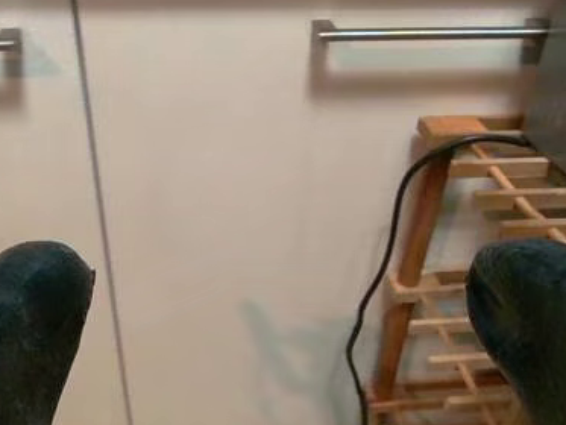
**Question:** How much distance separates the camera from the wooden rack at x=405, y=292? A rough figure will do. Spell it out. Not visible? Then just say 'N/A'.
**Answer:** sixty centimetres

